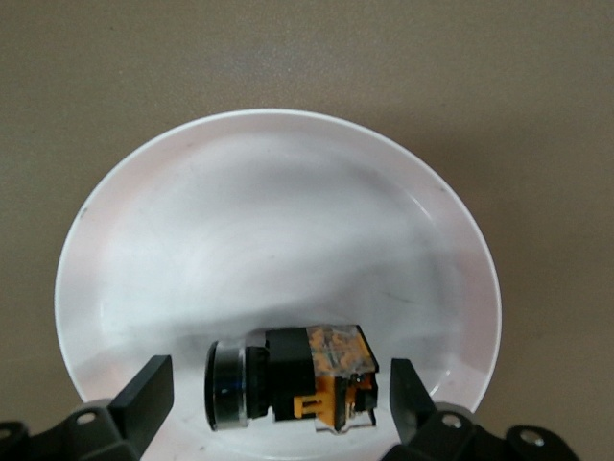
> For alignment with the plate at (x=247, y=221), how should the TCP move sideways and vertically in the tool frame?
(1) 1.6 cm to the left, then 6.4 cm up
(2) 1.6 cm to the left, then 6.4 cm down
1
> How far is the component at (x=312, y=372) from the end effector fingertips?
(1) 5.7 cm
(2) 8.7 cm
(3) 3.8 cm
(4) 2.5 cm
4
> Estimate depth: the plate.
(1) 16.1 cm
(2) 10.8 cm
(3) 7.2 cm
1
